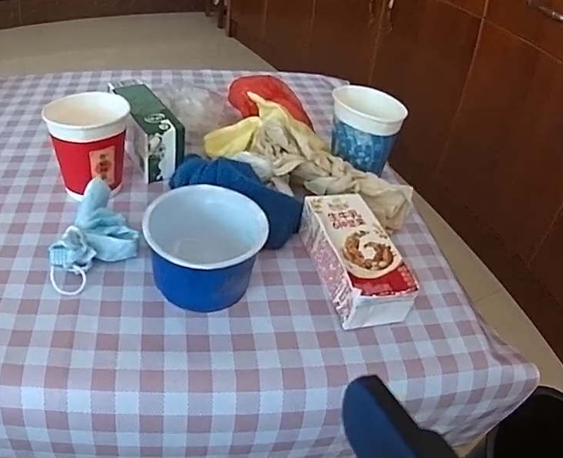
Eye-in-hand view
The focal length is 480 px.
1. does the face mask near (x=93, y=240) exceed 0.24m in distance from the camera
yes
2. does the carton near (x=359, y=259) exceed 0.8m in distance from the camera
no
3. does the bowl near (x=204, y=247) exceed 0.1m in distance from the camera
yes
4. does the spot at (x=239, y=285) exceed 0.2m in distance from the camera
yes
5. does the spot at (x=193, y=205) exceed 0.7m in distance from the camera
no
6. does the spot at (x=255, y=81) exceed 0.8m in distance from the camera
no
